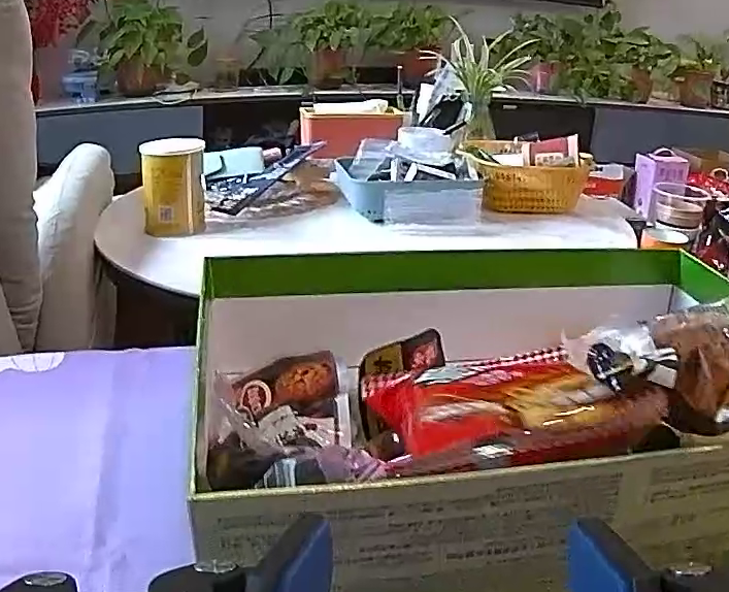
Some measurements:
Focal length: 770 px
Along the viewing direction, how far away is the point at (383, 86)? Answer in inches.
The camera is separated from the point at (383, 86) by 99.9 inches.
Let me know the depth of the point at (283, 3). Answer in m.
The point at (283, 3) is at a depth of 2.477 metres.
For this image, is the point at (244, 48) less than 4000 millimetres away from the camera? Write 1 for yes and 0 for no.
1
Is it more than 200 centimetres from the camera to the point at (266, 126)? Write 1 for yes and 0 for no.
1
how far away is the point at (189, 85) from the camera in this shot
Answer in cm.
The estimated depth of the point at (189, 85) from the camera is 241.1 centimetres.
